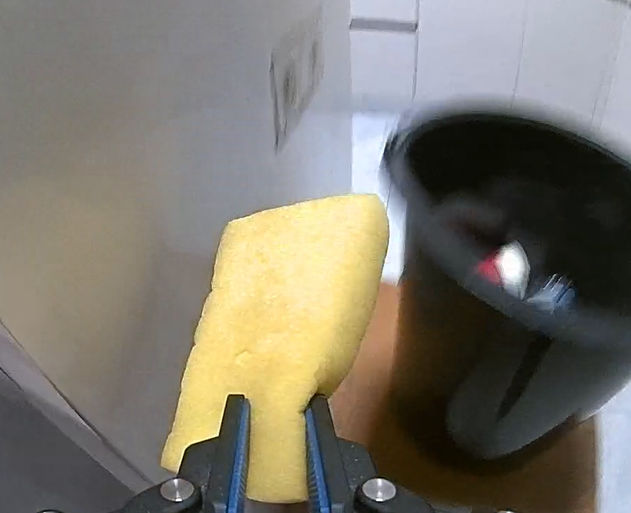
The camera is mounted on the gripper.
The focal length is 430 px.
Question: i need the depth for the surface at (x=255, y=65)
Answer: 24.7 cm

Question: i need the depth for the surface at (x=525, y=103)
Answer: 155.4 cm

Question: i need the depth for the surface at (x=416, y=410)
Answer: 31.2 cm

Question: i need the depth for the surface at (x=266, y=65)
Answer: 26.6 cm

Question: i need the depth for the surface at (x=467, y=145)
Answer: 31.2 cm

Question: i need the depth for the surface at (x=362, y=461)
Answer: 8.3 cm

